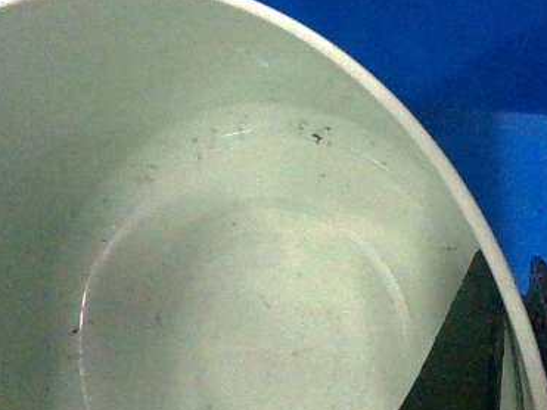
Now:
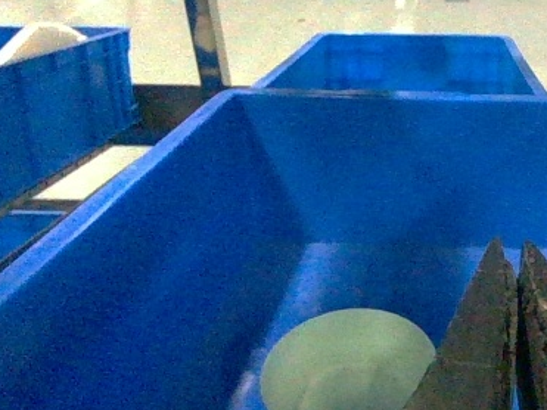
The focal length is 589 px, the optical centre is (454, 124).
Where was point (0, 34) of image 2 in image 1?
out of view
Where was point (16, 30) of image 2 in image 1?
out of view
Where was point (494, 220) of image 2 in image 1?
[540, 83]
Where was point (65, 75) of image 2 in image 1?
out of view
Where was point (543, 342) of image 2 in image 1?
on the gripper
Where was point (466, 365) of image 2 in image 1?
on the gripper
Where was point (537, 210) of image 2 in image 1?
out of view
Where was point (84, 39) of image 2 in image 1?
out of view
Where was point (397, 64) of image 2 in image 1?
out of view
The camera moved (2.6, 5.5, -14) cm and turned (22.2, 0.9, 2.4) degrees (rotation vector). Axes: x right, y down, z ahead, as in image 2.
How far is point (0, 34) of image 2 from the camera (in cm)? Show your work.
Same point in image 1: out of view, so can't triangulate
Depth by eye ≈ 96.8 cm
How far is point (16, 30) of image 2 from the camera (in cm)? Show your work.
Same point in image 1: out of view, so can't triangulate
Depth by eye ≈ 97.7 cm
